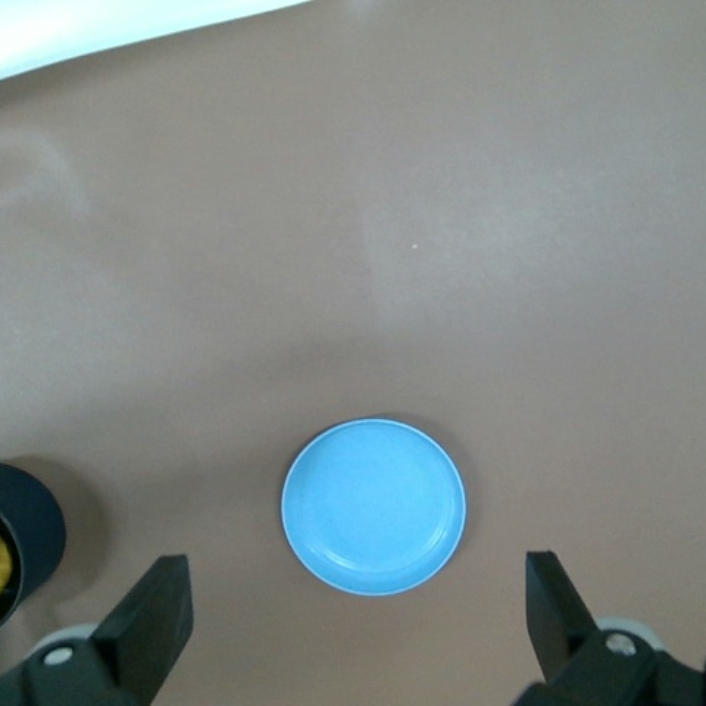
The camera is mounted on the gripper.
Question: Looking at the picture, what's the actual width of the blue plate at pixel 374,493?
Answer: Roughly 19.7 cm.

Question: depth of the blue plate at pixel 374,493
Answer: 62.2 cm, roughly.

